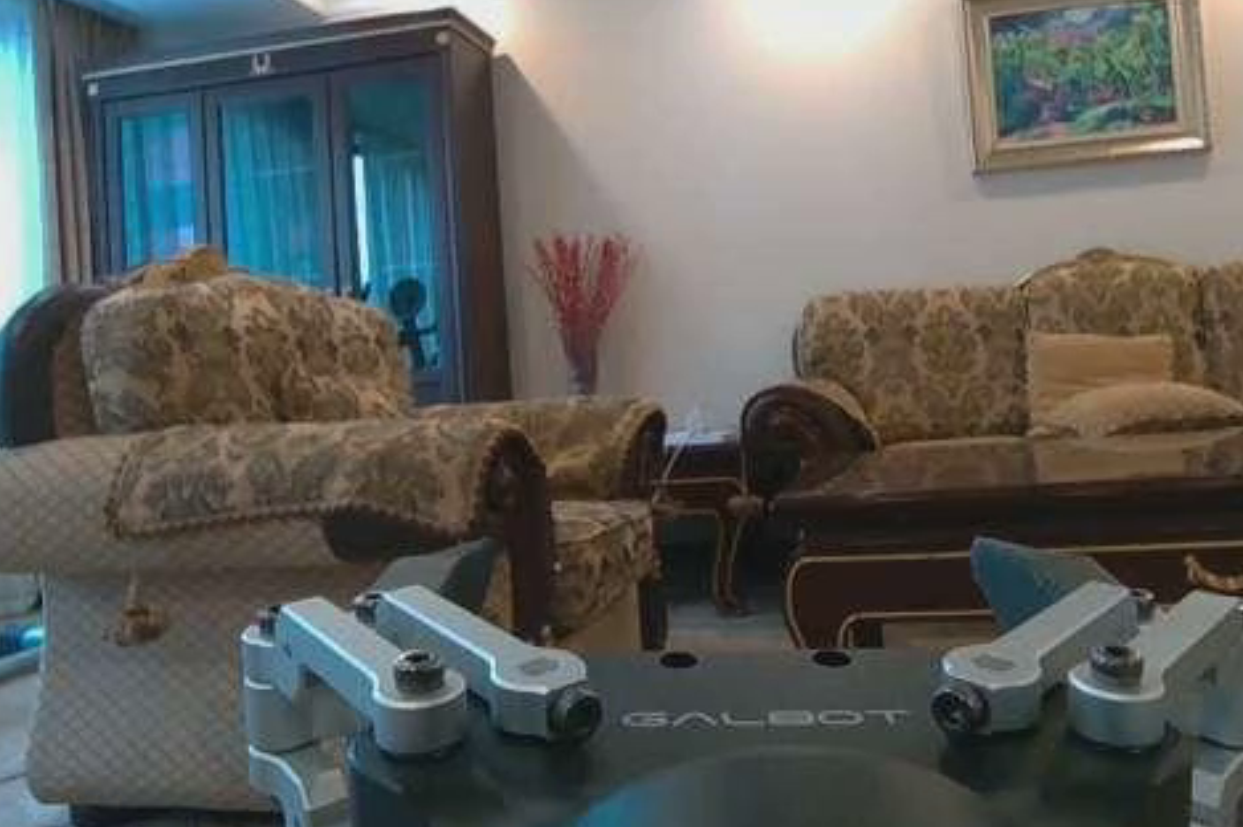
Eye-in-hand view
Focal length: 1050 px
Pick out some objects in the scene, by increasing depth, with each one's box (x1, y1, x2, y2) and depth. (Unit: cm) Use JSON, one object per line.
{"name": "beige cushion", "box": [80, 273, 411, 432], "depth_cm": 193.4}
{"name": "wooden side table", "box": [652, 429, 750, 615], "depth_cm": 306.1}
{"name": "beige cushion", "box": [1028, 331, 1174, 424], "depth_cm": 326.5}
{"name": "beige cushion", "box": [792, 286, 1028, 443], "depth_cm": 343.2}
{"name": "dark wooden cabinet", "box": [85, 11, 512, 403], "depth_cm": 383.8}
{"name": "red dried flower", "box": [530, 233, 636, 392], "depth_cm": 386.9}

